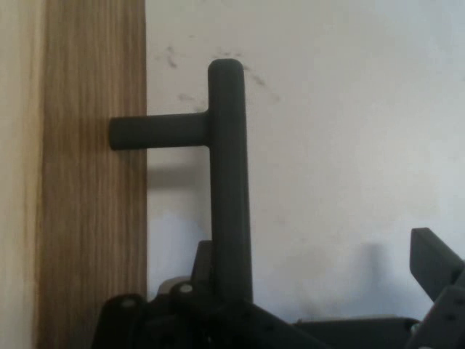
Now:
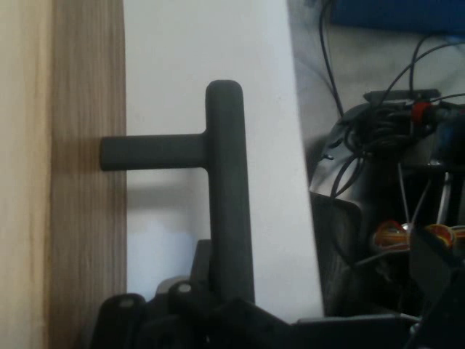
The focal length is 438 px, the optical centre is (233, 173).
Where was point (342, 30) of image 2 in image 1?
out of view
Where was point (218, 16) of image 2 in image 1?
out of view
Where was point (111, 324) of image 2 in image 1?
on the gripper
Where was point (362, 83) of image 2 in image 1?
out of view
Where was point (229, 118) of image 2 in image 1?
moved
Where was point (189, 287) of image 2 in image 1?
on the gripper
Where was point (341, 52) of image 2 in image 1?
out of view
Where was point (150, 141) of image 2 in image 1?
moved
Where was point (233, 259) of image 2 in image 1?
moved
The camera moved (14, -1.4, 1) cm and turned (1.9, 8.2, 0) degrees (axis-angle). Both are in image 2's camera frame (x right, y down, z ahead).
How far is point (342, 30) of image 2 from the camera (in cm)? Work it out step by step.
In image 1: out of view, so can't triangulate
Depth by eye ~ 82.3 cm
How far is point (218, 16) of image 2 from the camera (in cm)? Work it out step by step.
In image 1: out of view, so can't triangulate
Depth by eye ~ 25.5 cm
